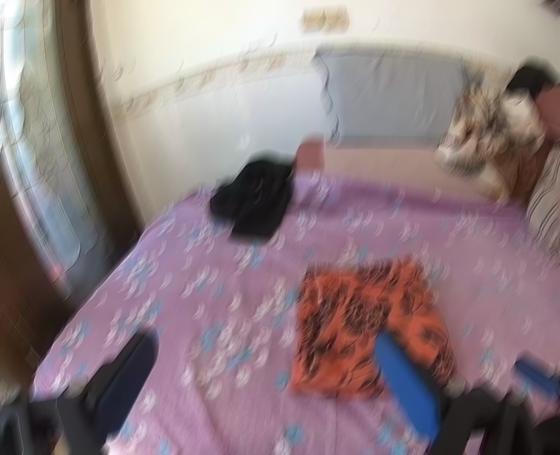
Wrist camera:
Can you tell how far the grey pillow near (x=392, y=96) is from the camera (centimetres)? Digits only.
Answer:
79.4
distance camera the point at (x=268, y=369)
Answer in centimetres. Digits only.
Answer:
35.9
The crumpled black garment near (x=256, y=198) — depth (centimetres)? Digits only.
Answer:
80.7
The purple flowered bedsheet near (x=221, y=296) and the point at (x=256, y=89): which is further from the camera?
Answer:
point at (x=256, y=89)
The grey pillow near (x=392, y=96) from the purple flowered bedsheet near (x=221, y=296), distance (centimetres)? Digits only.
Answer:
85.9
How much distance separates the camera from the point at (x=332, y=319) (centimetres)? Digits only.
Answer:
38.7
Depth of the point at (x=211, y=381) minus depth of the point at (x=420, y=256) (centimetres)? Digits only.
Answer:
-23.4
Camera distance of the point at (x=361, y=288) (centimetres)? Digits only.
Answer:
43.4
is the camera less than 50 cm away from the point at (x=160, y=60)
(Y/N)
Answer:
N
